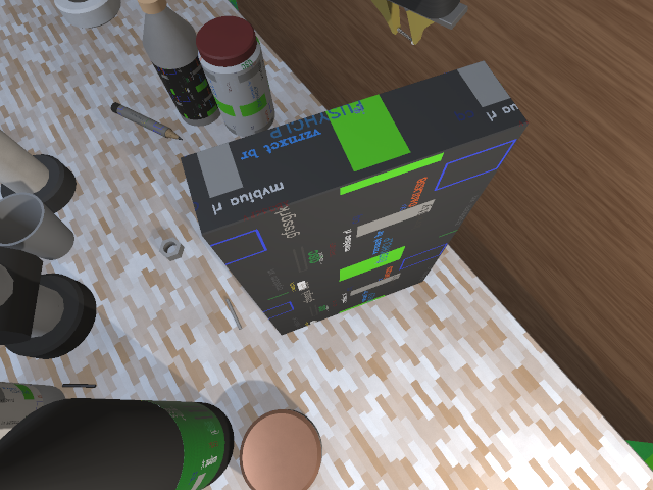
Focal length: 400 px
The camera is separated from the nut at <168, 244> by 527 millimeters.
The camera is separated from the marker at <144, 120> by 595 millimeters.
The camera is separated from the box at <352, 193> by 220 millimeters.
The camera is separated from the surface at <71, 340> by 466 millimeters.
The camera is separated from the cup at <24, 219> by 513 millimeters.
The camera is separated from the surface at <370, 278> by 396 millimeters.
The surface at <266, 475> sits 397 millimeters from the camera.
